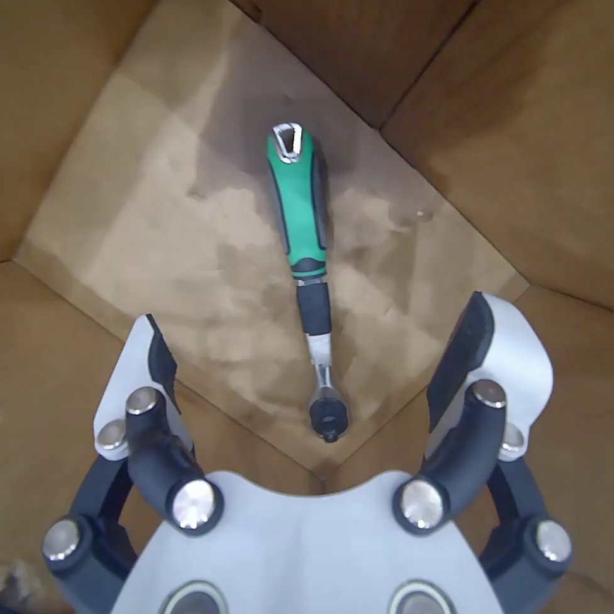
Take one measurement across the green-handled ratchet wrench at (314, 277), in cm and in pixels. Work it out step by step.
Physical size ≈ 19.4 cm
Opposite edges: (289, 122), (340, 435)
Size in the image = √((340 − 289)² + (435 − 122)²) = 317 px
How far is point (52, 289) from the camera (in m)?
0.21
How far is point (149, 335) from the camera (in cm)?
9.8
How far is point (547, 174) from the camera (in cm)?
10.1
